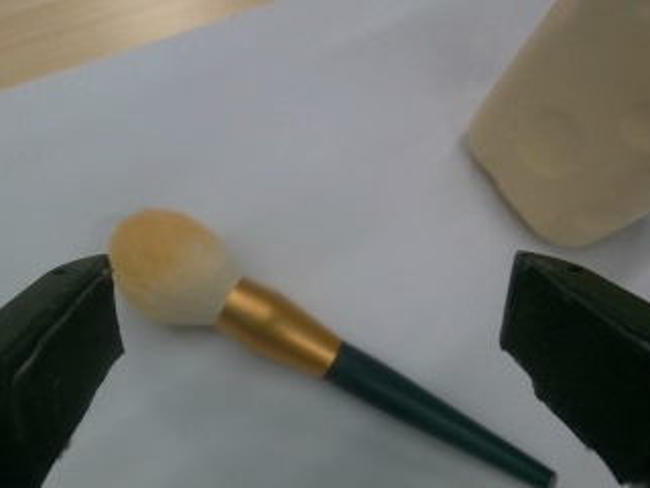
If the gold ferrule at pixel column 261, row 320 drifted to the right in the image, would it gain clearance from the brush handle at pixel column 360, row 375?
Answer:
No
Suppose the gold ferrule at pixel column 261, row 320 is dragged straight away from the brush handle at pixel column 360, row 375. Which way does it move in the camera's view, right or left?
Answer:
Left
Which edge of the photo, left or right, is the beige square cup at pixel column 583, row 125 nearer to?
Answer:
Right
